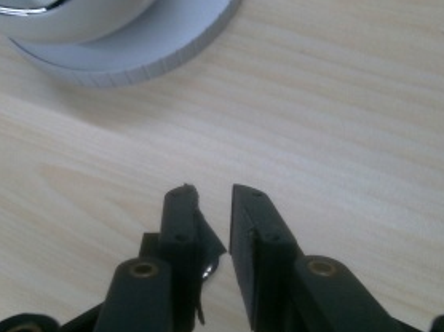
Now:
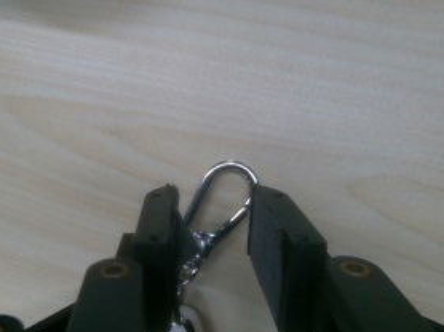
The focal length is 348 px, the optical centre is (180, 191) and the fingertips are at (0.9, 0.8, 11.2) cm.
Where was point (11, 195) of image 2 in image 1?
[31, 239]
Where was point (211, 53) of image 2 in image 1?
[196, 160]
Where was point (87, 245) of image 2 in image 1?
[84, 286]
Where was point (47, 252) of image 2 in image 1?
[51, 288]
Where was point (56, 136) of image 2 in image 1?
[75, 199]
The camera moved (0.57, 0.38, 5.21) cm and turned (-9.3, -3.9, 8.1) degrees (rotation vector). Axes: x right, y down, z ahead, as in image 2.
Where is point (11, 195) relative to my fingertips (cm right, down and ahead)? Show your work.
In image 1: (31, 239)
Lens distortion: small
Without the rotation = (31, 239) rotated by (9.3, 3.9, -8.1) degrees = (64, 200)
Shift in x = 64 - 11 = 53 px
Pixels from centre = 64 - 180 = -116 px
Depth = (focal length * move right - pixels from centre * move ahead) / shift = (348 * 0.57 - (-116) * 5.21) / 53 = (198.36 - (-604.36)) / 53 = 802.72 / 53 = 15.1 cm
Right of the camera = (x - centre x) * depth / focal length = (11 - 180) * 15.1 / 348 = -7.3 cm
Down from the camera = (y - centre y) * depth / focal length = (195 - 191) * 15.1 / 348 = 0.2 cm
From the fingertips = (right, down, depth) - fingertips = (-7.3, 0.2, 15.1) - (0.9, 0.8, 11.2) = (-8.2, -0.6, 3.9) cm
Is that point where the fingertips would close? no
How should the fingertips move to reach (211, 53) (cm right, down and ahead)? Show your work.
In image 1: (196, 160)
Lens distortion: small
Without the rotation = (196, 160) rotated by (9.3, 3.9, -8.1) degrees = (212, 98)
Shift in y = 98 - 53 = 45 px
Pixels from centre = 98 - 191 = -93 px
Depth = (focal length * move down - pixels from centre * move ahead) / shift = (348 * 0.38 - (-93) * 5.21) / 45 = (132.24 - (-484.53)) / 45 = 616.77 / 45 = 13.7 cm
Right of the camera = (x - centre x) * depth / focal length = (211 - 180) * 13.7 / 348 = 1.2 cm
Down from the camera = (y - centre y) * depth / focal length = (53 - 191) * 13.7 / 348 = -5.4 cm
From the fingertips = (right, down, depth) - fingertips = (1.2, -5.4, 13.7) - (0.9, 0.8, 11.2) = (0.3, -6.2, 2.5) cm
Is that point where the fingertips would close? no
